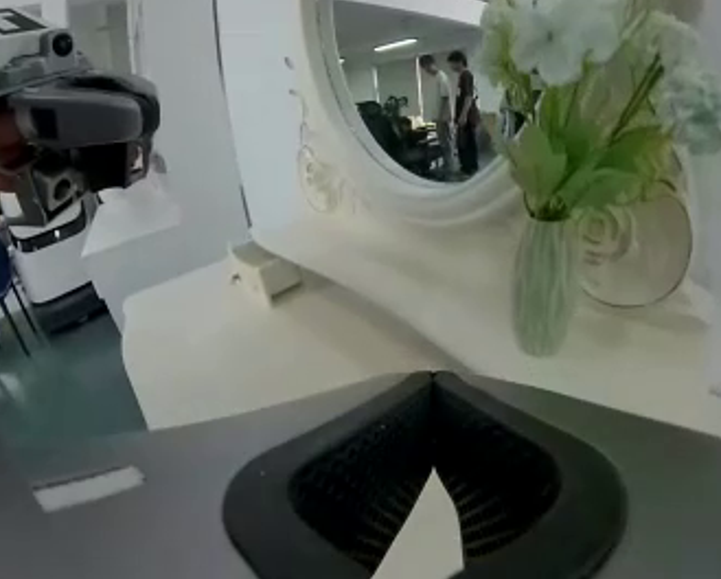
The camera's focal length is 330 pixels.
Please verify whether the lens is less than 2000mm from the spot at pixel (150, 191).
A. Yes
B. No
Answer:
A.
Compute the depth of the spot at pixel (180, 235) in camera coordinates.
A. 1207mm
B. 2098mm
C. 3646mm
Answer:
A.
How far are the spot at pixel (237, 400) and the spot at pixel (150, 191) from each other?
A. 515mm
B. 1007mm
Answer:
B.
What's the camera's distance to the spot at pixel (691, 222)?
A. 116mm
B. 180mm
Answer:
B.
Checking: how far is the spot at pixel (237, 400) from my camera right now?
A. 897mm
B. 435mm
Answer:
B.
